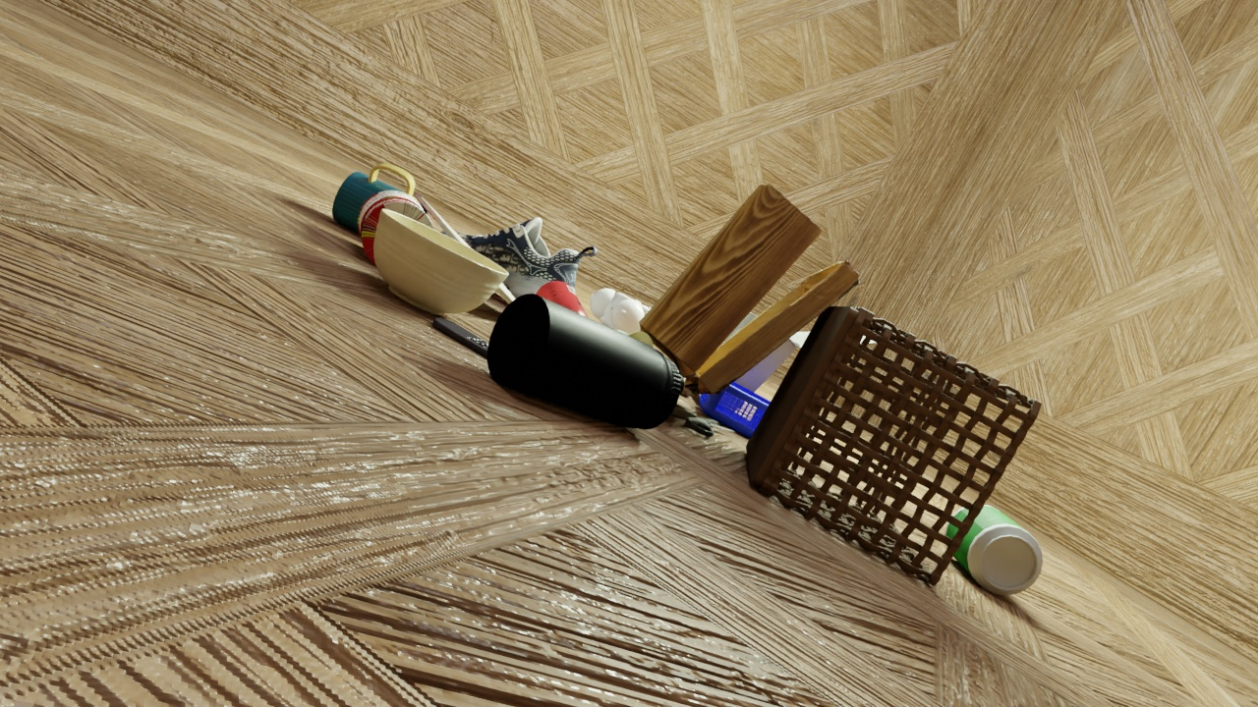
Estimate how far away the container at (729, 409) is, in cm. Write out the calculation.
Edge pixels: (700, 394), (757, 426)
Actual size ≈ 9.8 cm
Size in pixels = √((757 − 700)² + (426 − 394)²) = 65 px
Focal length ≈ 900 px
Distance = focal length × actual size / size in pixels = 900 × 9.8 / 65 = 135.7 cm
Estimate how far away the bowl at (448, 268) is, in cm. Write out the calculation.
Edge pixels: (378, 220), (504, 285)
Actual size ≈ 15.4 cm
Size in pixels = √((504 − 378)² + (285 − 220)²) = 142 px
Distance = focal length × actual size / size in pixels = 900 × 15.4 / 142 = 97.6 cm
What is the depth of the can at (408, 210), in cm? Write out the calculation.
Edge pixels: (362, 248), (425, 209)
Actual size ≈ 9.1 cm
Size in pixels = √((425 − 362)² + (248 − 209)²) = 74 px
Distance = focal length × actual size / size in pixels = 900 × 9.1 / 74 = 110.7 cm
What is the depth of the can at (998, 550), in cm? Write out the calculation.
Edge pixels: (966, 532), (1038, 576)
Actual size ≈ 10.8 cm
Size in pixels = √((1038 − 966)² + (576 − 532)²) = 84 px
Distance = focal length × actual size / size in pixels = 900 × 10.8 / 84 = 115.7 cm
